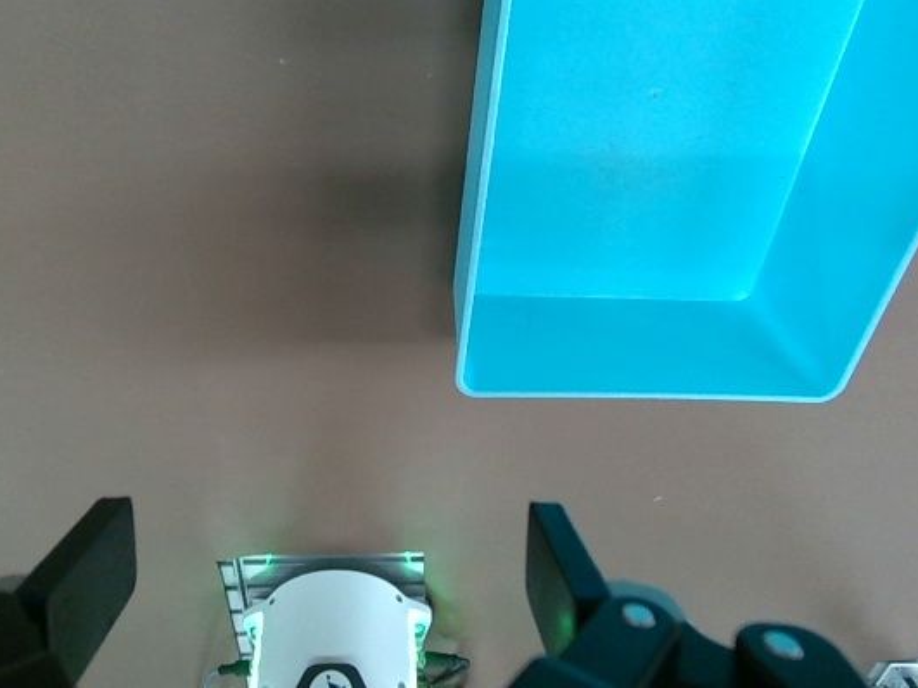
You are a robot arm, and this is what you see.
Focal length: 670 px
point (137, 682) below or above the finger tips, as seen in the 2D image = below
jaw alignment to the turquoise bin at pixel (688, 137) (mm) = right 210, then up 117
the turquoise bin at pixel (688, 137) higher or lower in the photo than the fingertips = higher
